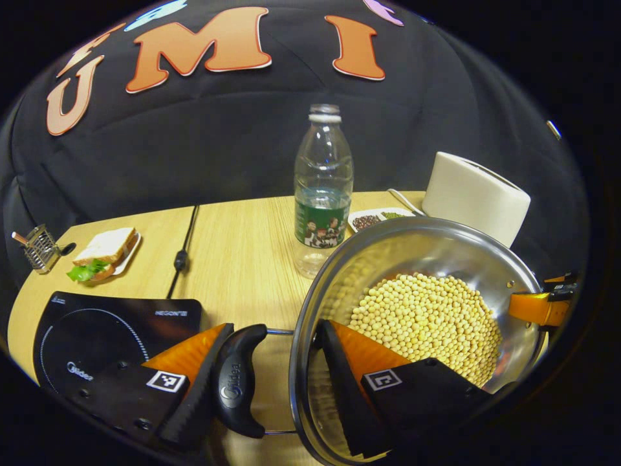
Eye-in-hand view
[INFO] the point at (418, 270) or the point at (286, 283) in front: The point at (418, 270)
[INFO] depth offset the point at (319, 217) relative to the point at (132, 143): -96 mm
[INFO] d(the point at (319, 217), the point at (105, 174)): 599 mm
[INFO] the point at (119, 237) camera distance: 256 mm
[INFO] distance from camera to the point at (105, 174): 336 mm
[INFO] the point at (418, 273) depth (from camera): 220 mm
